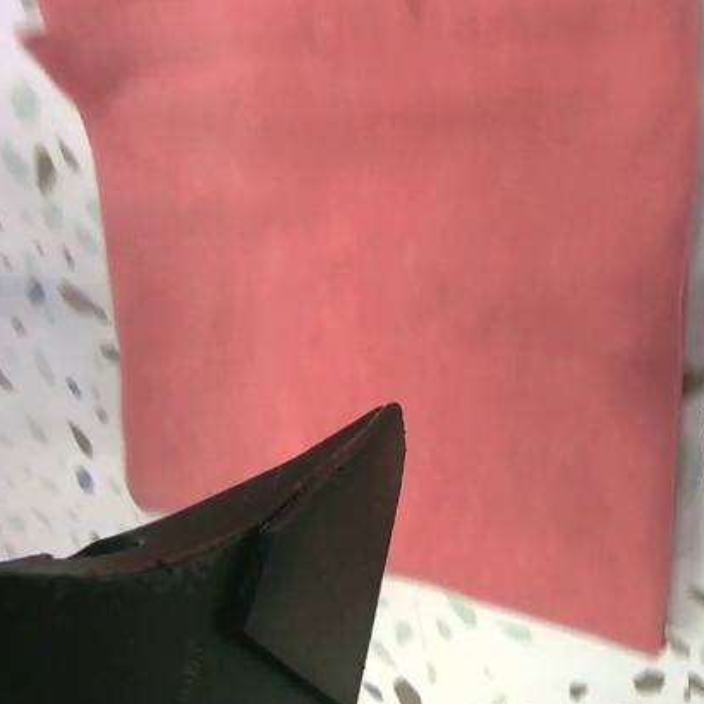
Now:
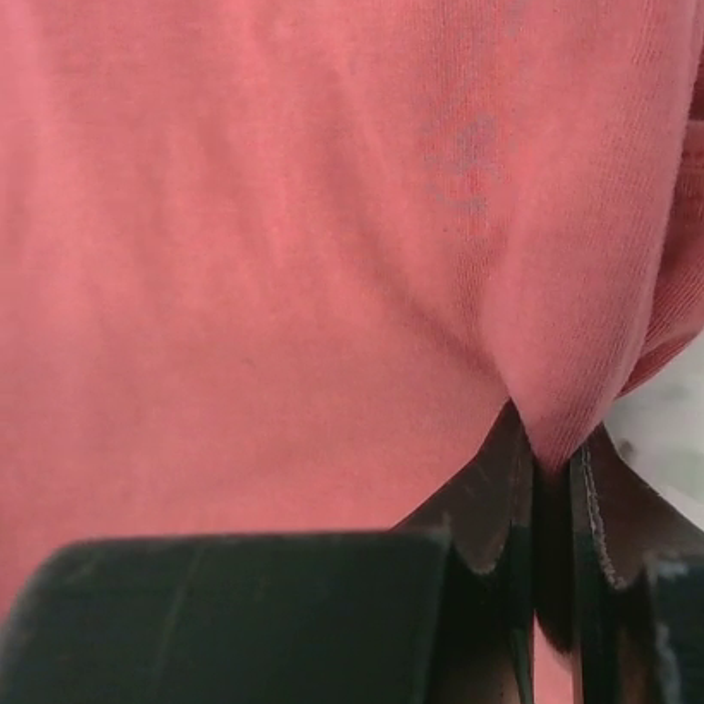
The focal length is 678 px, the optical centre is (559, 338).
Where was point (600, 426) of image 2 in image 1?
on the gripper
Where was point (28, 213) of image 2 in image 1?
out of view
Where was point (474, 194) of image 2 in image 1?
out of view
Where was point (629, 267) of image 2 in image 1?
moved
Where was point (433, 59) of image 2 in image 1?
out of view
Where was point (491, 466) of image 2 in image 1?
on the gripper
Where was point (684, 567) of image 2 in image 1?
on the gripper
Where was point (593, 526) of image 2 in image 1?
on the gripper
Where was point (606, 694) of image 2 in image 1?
on the gripper
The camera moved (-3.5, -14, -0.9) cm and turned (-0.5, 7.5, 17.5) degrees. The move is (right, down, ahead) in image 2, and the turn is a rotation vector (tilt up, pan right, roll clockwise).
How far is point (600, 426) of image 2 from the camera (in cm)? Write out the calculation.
Same point in image 1: it moves with the camera, so can't triangulate
Estimated depth ≈ 12.4 cm
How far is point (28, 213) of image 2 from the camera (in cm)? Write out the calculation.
Same point in image 1: out of view, so can't triangulate
Estimated depth ≈ 17.1 cm
